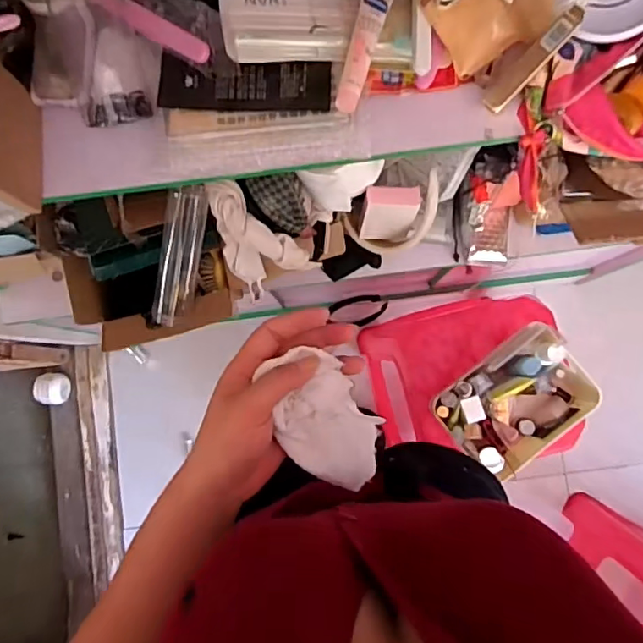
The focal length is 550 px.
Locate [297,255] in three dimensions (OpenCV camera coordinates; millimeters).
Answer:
(-30, -82, 674)

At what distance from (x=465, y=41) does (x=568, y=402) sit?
2.118ft

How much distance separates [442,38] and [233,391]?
41.1cm

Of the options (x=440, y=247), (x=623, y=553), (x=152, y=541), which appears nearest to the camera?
(x=152, y=541)

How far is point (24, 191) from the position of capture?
54.7 centimetres

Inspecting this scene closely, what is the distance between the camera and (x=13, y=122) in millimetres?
520

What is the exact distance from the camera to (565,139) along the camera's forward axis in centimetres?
57.4

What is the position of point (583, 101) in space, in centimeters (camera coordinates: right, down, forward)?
(26.7, -22.5, 55.7)

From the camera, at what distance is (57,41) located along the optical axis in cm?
53.2

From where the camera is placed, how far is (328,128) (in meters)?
0.544

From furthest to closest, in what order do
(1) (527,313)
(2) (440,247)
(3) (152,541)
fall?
(1) (527,313) → (2) (440,247) → (3) (152,541)

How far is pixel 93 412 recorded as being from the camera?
1450 millimetres

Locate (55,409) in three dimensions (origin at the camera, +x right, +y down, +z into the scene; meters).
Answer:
(-0.711, 0.236, 1.458)

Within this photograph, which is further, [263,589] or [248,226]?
[248,226]

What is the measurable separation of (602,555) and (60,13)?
1402 mm

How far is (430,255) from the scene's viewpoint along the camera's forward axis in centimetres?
86.0

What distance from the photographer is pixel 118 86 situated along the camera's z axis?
539mm

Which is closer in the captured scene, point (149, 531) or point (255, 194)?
point (149, 531)

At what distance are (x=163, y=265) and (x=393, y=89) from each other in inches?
13.40

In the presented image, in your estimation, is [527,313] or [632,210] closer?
[632,210]

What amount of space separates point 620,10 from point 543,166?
0.606 feet

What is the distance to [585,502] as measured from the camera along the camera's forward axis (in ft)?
4.480

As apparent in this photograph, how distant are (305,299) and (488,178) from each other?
2.317 feet
